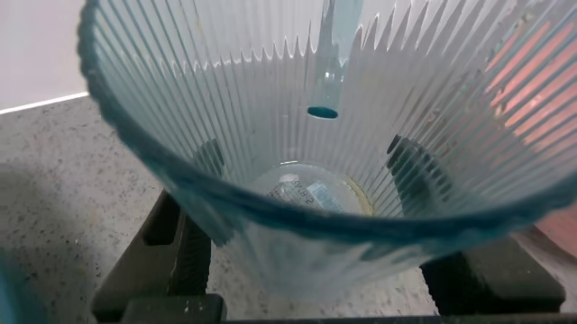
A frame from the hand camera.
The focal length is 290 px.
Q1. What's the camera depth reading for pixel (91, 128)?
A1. approx. 277 millimetres

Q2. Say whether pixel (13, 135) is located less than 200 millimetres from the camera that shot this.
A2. nope

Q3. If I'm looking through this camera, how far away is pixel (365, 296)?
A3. approx. 190 millimetres

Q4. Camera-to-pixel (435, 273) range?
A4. approx. 87 millimetres

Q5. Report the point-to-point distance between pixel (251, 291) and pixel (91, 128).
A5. approx. 218 millimetres

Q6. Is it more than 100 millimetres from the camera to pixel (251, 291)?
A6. yep

